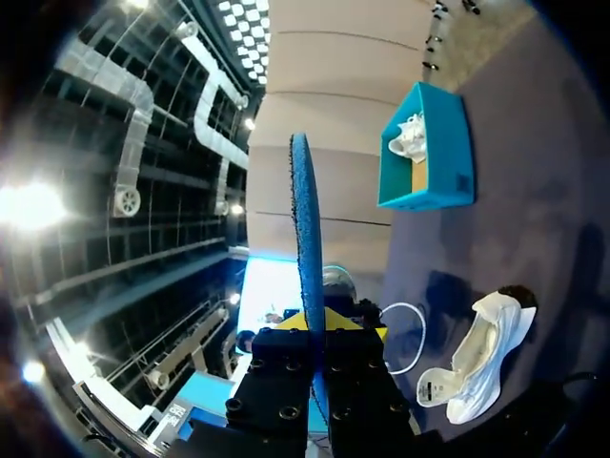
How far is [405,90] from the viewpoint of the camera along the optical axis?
1680mm

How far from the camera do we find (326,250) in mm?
2096

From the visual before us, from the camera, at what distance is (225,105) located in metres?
4.21

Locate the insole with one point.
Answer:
(307, 239)

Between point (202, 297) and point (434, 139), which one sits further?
point (202, 297)

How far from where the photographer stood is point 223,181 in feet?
16.41

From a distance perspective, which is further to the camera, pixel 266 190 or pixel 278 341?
pixel 266 190

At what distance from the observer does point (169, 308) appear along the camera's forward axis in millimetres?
3637

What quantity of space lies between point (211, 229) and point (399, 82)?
5.74 meters

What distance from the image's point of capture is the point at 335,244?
6.793 feet

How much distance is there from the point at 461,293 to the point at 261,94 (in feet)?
20.60

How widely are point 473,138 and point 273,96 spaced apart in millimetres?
2182

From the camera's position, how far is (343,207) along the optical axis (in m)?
1.93

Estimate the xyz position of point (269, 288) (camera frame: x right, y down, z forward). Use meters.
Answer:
(-0.491, 0.535, 1.914)

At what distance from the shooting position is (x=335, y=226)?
2005 mm

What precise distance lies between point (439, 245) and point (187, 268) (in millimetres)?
5148

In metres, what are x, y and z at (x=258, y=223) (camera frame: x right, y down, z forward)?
(-0.624, -0.117, 2.035)

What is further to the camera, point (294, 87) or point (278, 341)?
point (294, 87)
